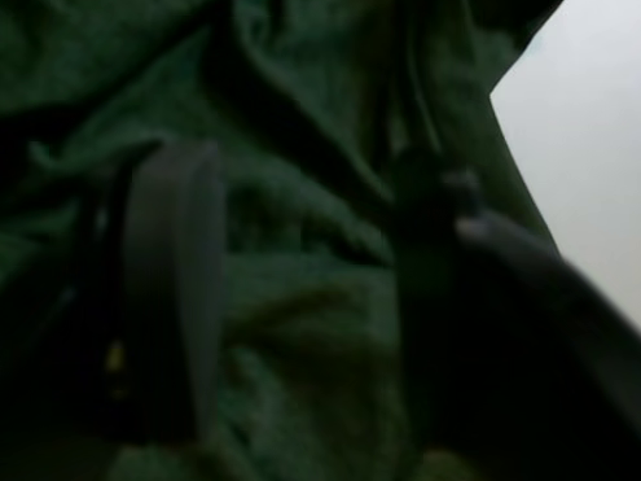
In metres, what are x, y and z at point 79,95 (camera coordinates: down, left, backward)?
(-0.039, 0.065, -0.189)

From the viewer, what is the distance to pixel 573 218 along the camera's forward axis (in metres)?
0.220

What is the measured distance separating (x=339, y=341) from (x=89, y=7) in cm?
11.2

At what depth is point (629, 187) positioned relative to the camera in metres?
0.223

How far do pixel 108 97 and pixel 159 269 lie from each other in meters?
0.124

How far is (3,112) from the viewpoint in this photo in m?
0.183

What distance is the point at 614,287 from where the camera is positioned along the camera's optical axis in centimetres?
21.9

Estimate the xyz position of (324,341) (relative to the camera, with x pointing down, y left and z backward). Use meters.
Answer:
(0.027, -0.001, -0.190)

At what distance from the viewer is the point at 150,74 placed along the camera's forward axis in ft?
0.643

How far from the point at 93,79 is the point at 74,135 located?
0.016m

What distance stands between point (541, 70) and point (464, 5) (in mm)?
44

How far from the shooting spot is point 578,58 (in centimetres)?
22.5

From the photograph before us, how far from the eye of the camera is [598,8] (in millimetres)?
228

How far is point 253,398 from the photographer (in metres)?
0.194

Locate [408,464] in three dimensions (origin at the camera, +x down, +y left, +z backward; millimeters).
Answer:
(59, -23, -189)

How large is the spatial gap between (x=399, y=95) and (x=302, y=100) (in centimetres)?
2.9

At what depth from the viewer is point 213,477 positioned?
186mm

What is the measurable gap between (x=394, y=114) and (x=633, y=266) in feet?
0.290
